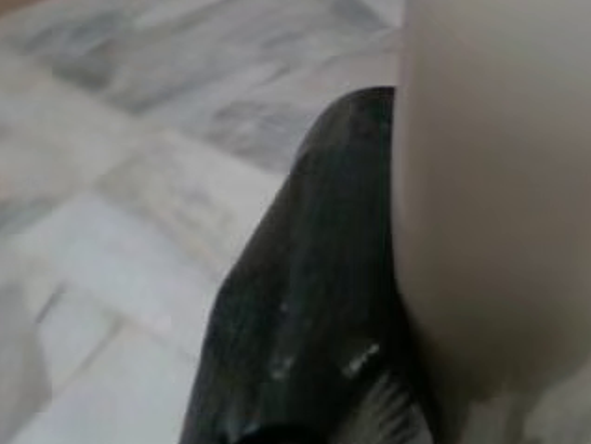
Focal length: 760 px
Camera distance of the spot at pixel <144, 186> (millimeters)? Somewhere near 1176mm.
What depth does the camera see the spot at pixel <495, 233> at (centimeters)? 8.1cm, roughly.
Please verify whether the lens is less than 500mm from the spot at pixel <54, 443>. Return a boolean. false
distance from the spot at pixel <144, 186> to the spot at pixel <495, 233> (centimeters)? Close to 112.3cm.
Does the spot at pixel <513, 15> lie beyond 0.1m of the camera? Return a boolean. false
